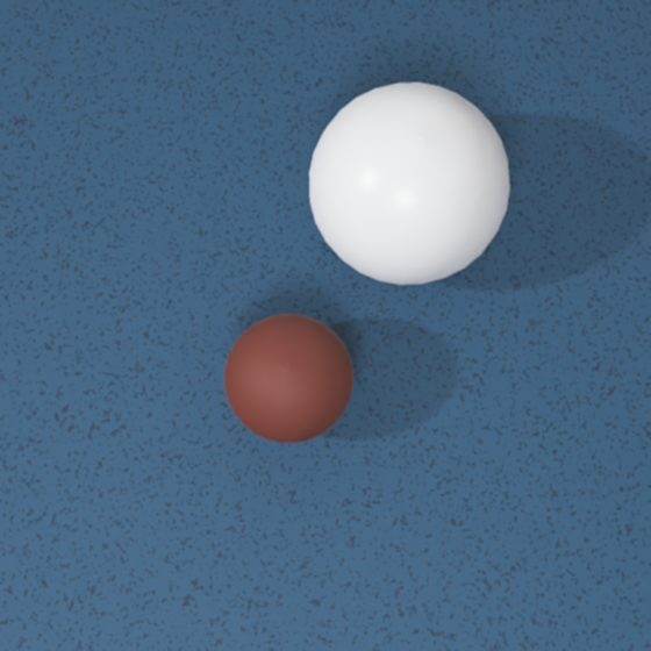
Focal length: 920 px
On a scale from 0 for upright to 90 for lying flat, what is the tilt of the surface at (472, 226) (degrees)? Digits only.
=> 34
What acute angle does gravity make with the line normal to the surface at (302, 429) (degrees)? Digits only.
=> 64
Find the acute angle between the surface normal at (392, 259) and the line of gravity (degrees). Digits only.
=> 68
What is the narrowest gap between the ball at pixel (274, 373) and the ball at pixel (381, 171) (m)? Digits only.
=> 0.02
